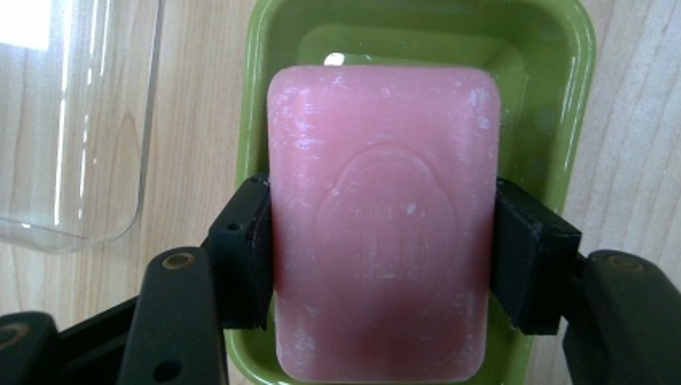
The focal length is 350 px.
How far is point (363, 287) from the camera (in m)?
0.071
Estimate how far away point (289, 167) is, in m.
0.069
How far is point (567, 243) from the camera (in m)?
0.064
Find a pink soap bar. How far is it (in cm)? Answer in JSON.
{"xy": [384, 217], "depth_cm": 6.8}
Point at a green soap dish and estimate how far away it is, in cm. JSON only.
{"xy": [418, 40], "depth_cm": 11.9}
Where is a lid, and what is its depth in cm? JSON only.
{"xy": [73, 121], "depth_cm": 15.3}
